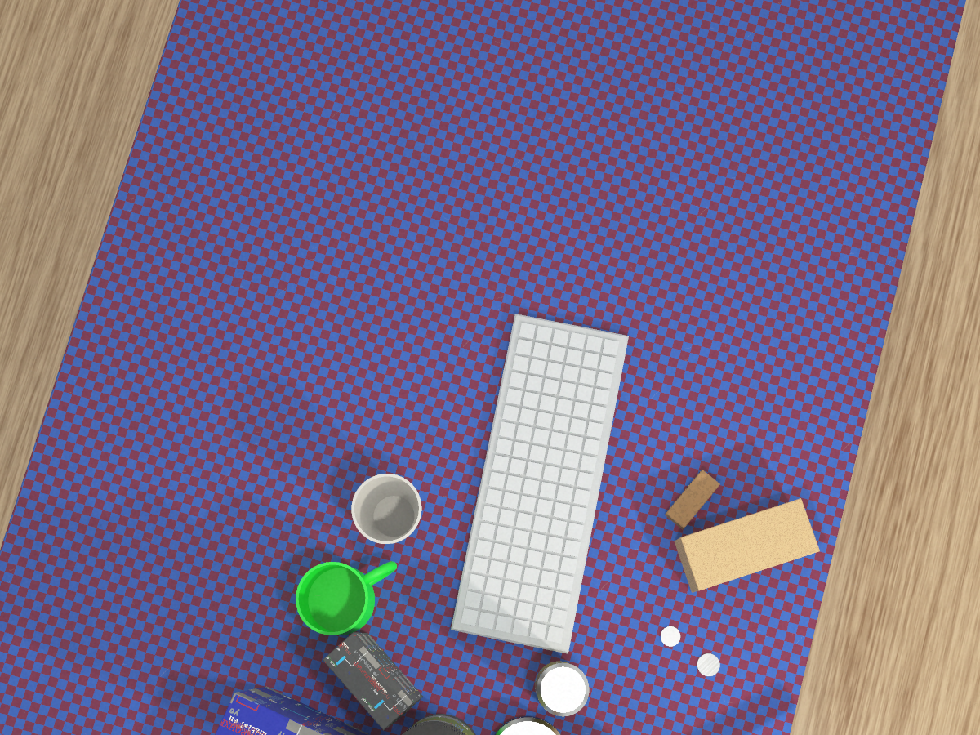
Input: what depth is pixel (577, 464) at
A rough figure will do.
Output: 175 centimetres
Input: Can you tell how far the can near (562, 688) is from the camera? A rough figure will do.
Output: 159 centimetres
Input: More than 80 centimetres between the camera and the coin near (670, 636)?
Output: yep
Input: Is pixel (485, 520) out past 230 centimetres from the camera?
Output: nope
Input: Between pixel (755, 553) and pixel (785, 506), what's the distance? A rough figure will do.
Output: 6 centimetres
